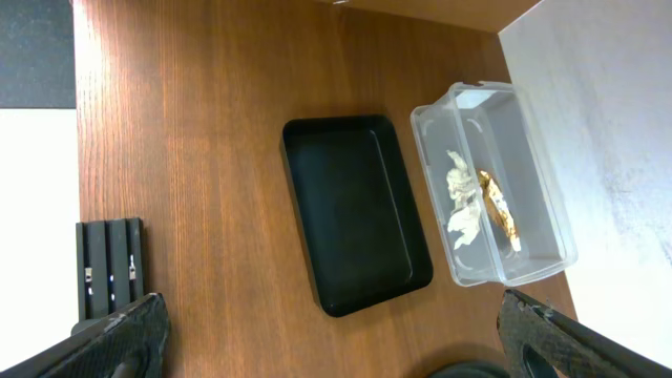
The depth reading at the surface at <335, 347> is 45.7 centimeters.
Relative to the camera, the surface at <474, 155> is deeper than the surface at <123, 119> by 23.4 centimeters.
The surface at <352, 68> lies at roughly 58.1 centimeters from the camera.
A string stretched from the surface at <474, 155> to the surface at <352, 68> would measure 28.4 centimeters.
